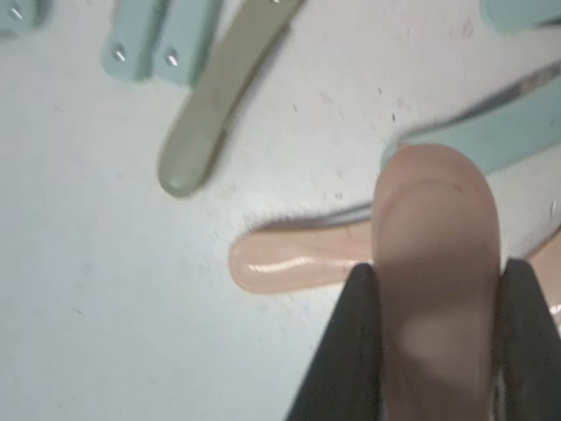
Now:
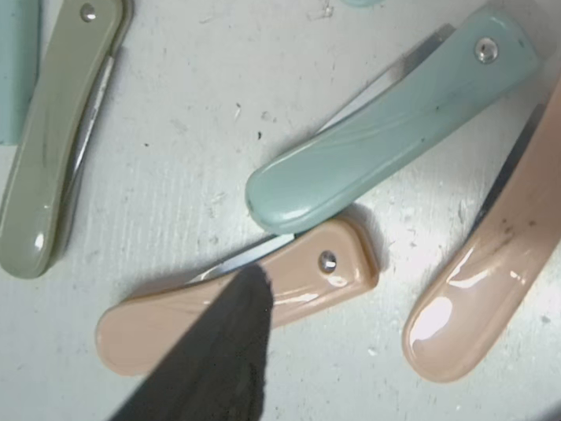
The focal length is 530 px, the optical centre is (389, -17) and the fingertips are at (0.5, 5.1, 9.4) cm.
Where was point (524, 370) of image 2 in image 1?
out of view
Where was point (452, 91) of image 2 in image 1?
out of view
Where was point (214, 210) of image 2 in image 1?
[343, 171]
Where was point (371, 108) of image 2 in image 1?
[498, 112]
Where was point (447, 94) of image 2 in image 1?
out of view
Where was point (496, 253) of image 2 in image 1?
out of view
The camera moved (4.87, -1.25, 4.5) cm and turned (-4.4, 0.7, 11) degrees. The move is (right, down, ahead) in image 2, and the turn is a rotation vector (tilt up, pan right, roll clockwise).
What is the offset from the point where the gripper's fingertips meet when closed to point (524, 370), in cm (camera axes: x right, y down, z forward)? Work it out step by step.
In image 1: out of view, so can't triangulate
Depth by eye ≈ 14.8 cm
Right of the camera ≈ 3.8 cm
Down from the camera ≈ 10.1 cm
Offset = (right, down, depth) − fingertips = (3.8, 10.1, 14.8) − (0.5, 5.1, 9.4) = (3.3, 5.0, 5.4) cm
Would the fingertips close on that exact spot? no
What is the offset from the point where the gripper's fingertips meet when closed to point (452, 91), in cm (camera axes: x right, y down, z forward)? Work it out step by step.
In image 1: out of view, so can't triangulate
Depth by eye ≈ 14.4 cm
Right of the camera = (x − centre x) × depth ÷ focal length = (452 − 389) × 14.4 ÷ 530 = 1.7 cm
Down from the camera = (y − centre y) × depth ÷ focal length = (91 − (-17)) × 14.4 ÷ 530 = 2.9 cm
Offset = (right, down, depth) − fingertips = (1.7, 2.9, 14.4) − (0.5, 5.1, 9.4) = (1.2, -2.2, 5.0) cm
Would the fingertips close on that exact spot? no
